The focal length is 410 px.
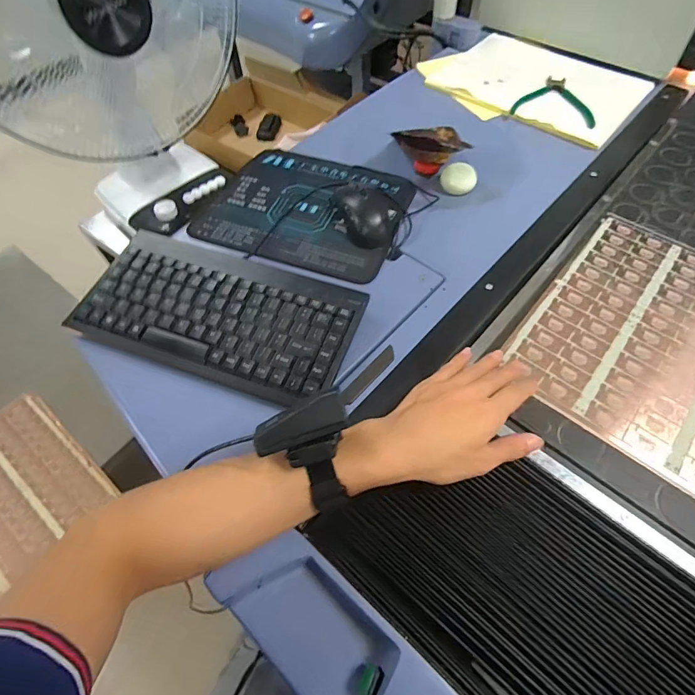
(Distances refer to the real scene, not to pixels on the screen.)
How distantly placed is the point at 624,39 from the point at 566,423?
2.826 feet

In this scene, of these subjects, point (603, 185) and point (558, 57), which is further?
point (558, 57)

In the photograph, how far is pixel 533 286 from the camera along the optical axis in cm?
47.5

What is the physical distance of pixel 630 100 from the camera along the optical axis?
658 millimetres

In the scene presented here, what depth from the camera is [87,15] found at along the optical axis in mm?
593

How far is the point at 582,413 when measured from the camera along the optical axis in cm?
39.4

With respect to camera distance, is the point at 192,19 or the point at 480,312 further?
the point at 192,19

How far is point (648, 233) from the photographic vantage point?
516 mm

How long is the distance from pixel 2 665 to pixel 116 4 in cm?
79.1

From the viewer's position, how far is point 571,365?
420 millimetres

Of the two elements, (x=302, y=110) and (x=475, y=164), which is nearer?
(x=475, y=164)

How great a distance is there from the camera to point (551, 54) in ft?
2.445

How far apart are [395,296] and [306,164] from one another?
272mm

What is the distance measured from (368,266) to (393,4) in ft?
3.980

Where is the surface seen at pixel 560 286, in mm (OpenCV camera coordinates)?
(244, -70, 474)

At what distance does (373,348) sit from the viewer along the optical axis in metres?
0.430

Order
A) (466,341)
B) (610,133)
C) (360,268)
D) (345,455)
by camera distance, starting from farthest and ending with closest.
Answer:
(610,133) → (360,268) → (466,341) → (345,455)

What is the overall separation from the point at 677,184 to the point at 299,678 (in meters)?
0.723

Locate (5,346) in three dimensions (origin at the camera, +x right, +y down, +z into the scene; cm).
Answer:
(-88.0, -0.2, 106.8)

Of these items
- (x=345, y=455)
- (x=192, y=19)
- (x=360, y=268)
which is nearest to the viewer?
(x=345, y=455)

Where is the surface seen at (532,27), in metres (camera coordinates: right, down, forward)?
(0.367, -0.635, 0.823)

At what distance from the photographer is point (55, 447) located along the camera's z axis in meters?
0.670

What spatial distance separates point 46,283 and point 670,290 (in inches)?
50.84
